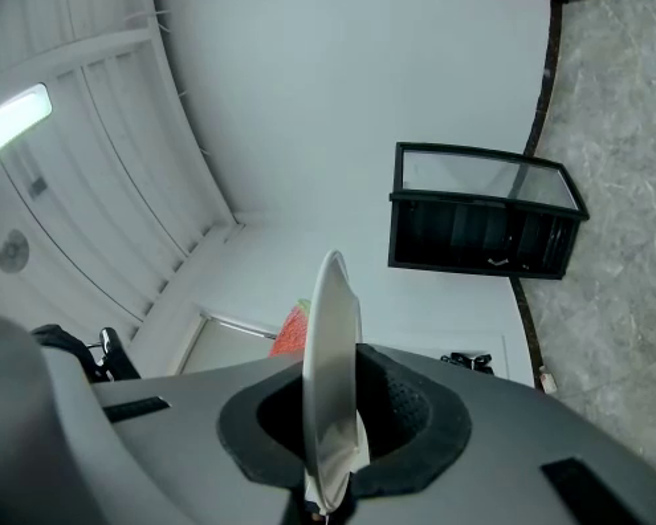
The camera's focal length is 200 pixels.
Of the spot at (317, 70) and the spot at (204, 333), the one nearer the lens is the spot at (317, 70).
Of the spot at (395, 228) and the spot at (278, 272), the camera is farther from the spot at (278, 272).
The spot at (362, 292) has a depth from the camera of 1.39 m.
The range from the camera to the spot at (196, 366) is 1.40 m.
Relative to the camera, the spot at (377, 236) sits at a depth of 1.71 m.
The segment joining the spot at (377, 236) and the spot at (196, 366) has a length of 1.87 m.
